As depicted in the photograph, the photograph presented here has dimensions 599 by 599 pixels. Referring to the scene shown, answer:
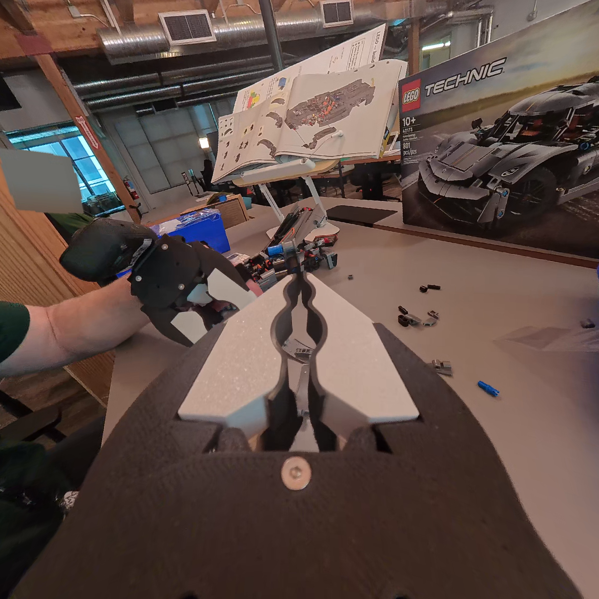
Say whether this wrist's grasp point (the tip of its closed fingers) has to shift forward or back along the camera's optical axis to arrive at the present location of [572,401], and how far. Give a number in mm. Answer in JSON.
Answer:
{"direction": "forward", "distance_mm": 42}

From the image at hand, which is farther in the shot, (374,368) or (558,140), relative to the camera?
(558,140)

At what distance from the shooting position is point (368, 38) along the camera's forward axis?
0.526m

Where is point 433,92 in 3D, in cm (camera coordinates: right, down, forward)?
(21.5, -33.2, 40.3)

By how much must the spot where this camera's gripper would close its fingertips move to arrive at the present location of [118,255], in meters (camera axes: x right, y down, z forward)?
(-0.129, -0.016, 0.025)

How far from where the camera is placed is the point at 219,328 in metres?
0.092

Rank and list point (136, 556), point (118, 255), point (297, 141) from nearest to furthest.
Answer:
point (136, 556), point (118, 255), point (297, 141)

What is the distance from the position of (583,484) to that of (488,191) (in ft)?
1.288

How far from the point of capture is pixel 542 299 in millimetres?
288

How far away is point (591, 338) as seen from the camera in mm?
234

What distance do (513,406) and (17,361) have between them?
0.575 m

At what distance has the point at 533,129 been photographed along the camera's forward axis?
32.0cm

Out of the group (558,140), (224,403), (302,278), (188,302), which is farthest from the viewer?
(558,140)

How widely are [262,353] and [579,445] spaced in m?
0.236

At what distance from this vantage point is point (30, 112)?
14.733ft

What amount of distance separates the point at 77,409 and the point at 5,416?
1.980 feet

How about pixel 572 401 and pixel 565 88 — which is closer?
pixel 572 401

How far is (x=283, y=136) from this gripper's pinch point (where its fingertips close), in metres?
0.534

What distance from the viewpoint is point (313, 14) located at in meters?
4.333

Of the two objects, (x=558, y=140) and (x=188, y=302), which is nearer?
(x=188, y=302)

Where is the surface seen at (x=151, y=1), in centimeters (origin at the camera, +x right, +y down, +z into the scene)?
(-220.8, -444.2, 374.1)

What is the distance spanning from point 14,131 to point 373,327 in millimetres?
7478

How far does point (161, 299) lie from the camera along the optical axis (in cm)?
24.6

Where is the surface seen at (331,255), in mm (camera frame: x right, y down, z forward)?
(59, -82, 465)

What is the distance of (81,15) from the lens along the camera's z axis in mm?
3474

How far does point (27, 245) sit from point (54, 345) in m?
0.476

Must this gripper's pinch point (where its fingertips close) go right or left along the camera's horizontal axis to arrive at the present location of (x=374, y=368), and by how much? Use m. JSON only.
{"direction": "right", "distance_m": 0.022}
